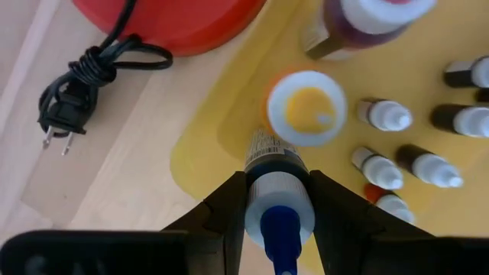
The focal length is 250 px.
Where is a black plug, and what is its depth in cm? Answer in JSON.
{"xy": [65, 108], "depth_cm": 16.5}
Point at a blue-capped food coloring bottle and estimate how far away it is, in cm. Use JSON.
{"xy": [276, 183], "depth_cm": 8.8}
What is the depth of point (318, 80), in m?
0.082
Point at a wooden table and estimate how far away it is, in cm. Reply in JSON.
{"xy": [115, 183], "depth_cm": 19.9}
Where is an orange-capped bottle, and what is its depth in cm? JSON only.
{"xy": [307, 108], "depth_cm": 8.4}
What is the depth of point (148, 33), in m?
0.147
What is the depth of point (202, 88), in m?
0.182
